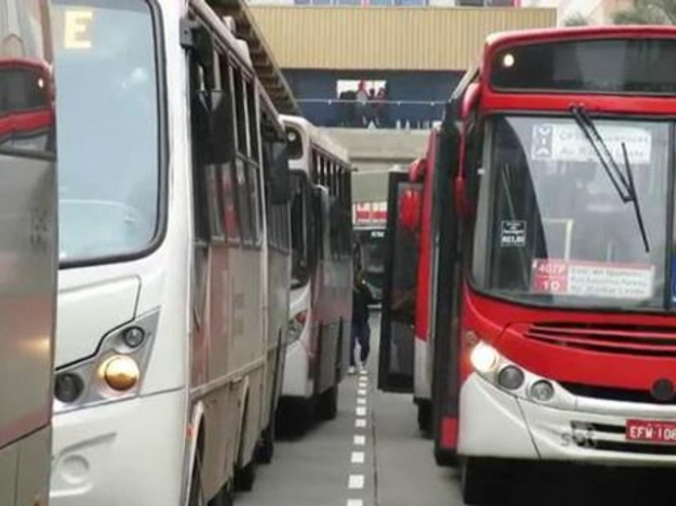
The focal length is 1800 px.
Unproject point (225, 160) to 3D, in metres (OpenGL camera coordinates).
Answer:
(-0.58, 0.48, -9.27)

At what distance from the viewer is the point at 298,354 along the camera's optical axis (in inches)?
708

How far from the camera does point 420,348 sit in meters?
16.9

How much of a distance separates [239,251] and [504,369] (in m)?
1.89

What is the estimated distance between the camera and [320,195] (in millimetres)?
20484

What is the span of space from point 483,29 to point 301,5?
22.9ft

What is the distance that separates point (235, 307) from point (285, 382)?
731cm

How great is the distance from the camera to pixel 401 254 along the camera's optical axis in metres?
18.4

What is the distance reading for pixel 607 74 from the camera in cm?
1171

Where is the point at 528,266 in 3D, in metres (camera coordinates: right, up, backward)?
(1.21, -0.09, -11.44)

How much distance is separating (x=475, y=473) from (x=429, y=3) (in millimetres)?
62524

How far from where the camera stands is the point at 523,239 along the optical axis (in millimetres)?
11445

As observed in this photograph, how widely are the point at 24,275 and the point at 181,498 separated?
2.43 meters

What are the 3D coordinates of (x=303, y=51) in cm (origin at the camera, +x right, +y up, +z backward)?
(-125, 736, -6593)

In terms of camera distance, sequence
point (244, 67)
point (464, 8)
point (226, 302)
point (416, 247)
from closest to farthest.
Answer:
point (226, 302)
point (244, 67)
point (416, 247)
point (464, 8)

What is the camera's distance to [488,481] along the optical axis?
42.0 feet

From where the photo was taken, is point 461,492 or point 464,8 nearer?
point 461,492

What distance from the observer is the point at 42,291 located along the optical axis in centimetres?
621

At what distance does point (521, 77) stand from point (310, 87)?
55055mm

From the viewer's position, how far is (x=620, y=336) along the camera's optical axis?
37.0ft

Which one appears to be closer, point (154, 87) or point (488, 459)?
point (154, 87)

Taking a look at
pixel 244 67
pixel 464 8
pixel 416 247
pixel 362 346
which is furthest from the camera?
pixel 464 8
